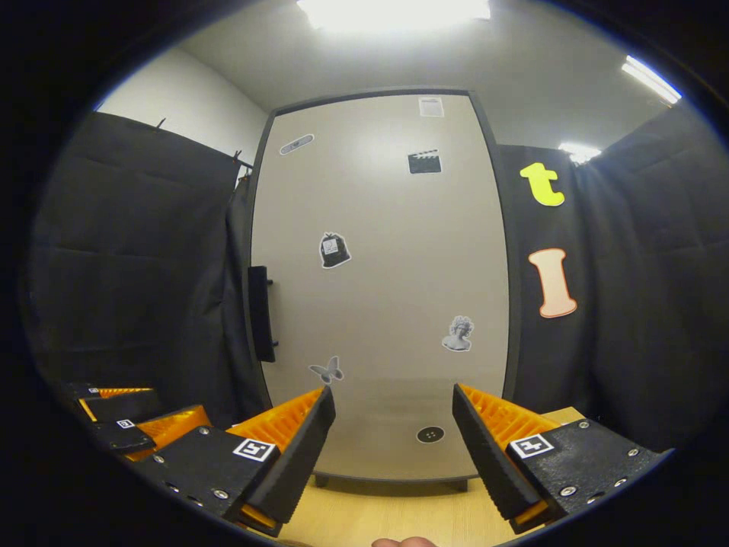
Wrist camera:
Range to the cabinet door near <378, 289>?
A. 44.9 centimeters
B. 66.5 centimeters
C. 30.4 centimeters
C

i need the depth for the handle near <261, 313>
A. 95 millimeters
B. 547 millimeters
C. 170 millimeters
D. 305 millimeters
D

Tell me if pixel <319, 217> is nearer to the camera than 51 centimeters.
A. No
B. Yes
B

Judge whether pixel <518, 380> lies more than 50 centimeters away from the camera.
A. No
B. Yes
B

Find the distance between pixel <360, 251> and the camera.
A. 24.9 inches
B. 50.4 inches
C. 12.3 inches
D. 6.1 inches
C

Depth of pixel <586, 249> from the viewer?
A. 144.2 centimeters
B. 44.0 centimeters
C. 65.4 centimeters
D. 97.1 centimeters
C

